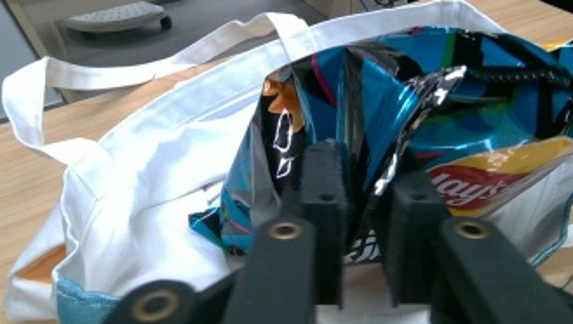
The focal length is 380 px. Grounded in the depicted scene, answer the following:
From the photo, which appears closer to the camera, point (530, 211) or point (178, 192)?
point (530, 211)

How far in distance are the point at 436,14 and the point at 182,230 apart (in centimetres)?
23.3

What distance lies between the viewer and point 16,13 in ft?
3.672

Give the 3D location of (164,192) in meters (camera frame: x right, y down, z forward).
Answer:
(-0.082, 0.021, 0.265)

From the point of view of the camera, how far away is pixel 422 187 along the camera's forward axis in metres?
0.081

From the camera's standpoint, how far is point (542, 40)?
432 millimetres

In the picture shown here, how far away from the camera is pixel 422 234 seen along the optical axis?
7.7cm

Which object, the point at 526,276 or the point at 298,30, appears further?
the point at 298,30

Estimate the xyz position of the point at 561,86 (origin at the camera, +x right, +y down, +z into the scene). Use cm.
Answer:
(7.5, -2.1, 9.7)

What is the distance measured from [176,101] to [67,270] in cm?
15.8

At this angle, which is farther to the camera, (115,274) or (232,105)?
(232,105)

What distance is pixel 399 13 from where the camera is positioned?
27.3cm

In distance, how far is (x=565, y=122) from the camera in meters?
0.104

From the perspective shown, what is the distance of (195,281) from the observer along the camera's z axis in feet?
0.751

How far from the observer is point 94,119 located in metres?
0.376

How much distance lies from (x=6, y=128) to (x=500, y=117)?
0.424 m

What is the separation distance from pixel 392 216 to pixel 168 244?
19.7cm

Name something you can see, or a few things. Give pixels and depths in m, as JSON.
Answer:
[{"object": "blue crinkly chip bag", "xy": [469, 115], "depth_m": 0.103}, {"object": "white cloth tote bag", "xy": [162, 157], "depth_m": 0.265}]
